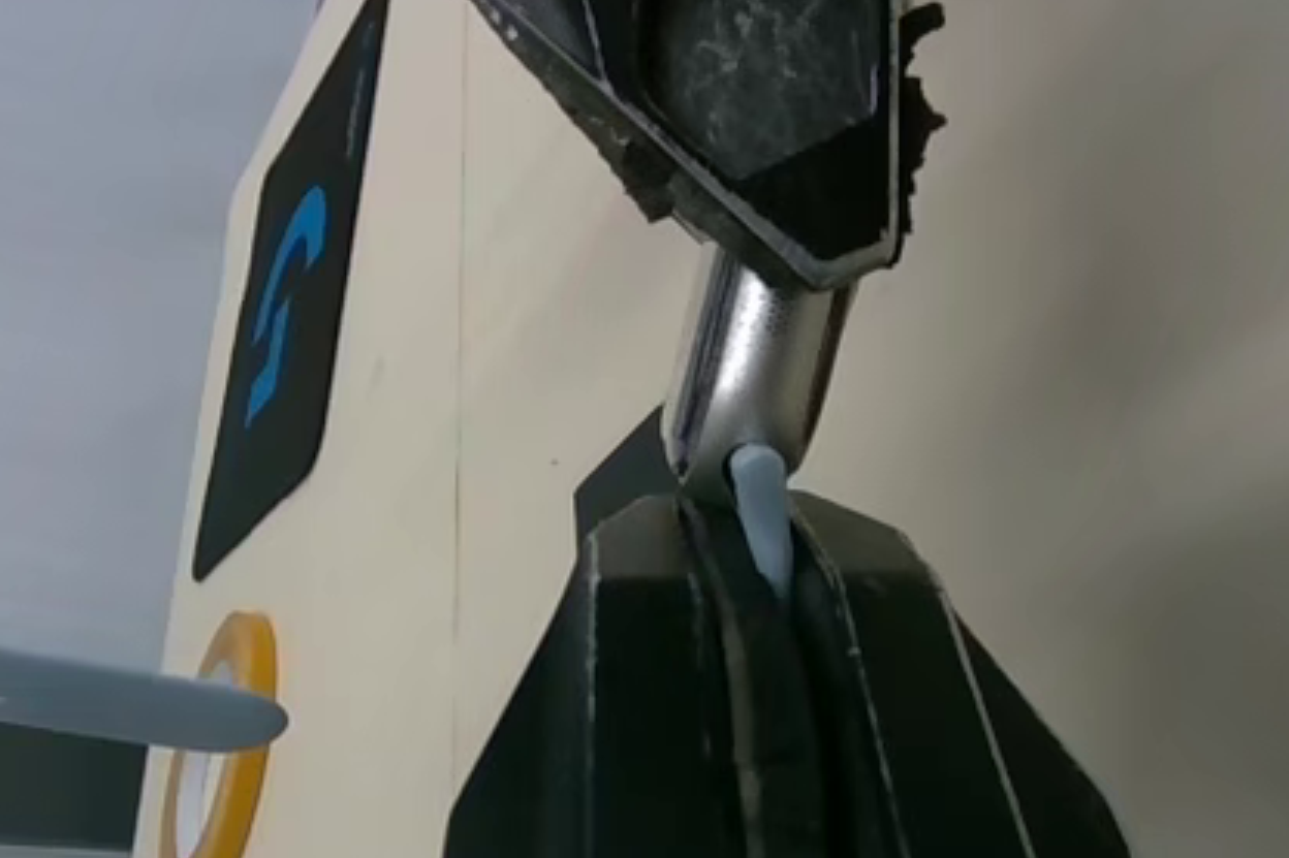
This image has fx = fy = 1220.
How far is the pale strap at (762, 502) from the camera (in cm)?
7.9
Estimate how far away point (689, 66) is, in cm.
6.6
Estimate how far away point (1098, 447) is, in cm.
13.7
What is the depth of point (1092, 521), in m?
0.135
